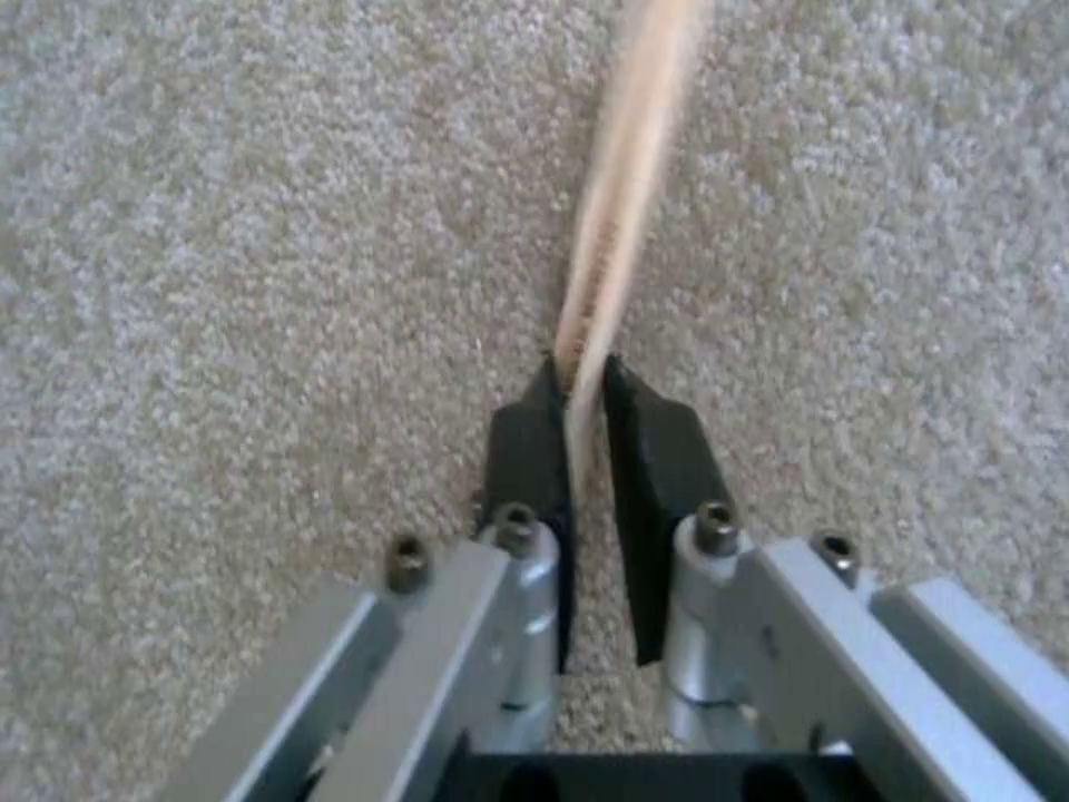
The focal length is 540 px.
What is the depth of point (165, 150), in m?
0.156
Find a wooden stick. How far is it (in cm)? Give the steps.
Location: (647, 90)
Opposite edges: (575, 232), (639, 249)
Apparent size = √((639 − 575)² + (249 − 232)²) = 66 px
Real size ≈ 1.7 cm
Depth = focal length × real size / apparent size = 540 × 1.7 / 66 = 13.9 cm
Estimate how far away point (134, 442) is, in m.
0.141
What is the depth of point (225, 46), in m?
0.161
